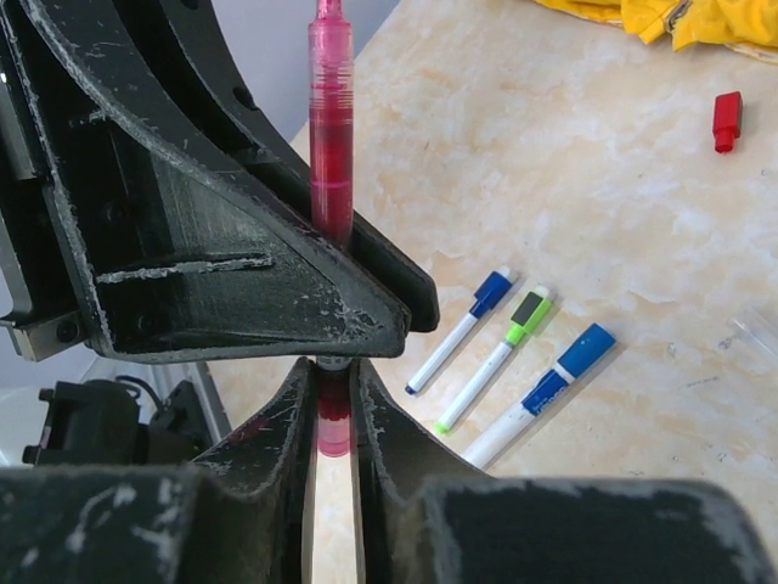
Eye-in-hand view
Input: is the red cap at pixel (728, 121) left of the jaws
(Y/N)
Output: N.
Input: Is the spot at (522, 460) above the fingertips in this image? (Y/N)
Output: N.
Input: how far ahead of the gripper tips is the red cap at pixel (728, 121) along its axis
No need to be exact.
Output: 18 cm.
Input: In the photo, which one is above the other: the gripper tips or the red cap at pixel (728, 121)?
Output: The red cap at pixel (728, 121).
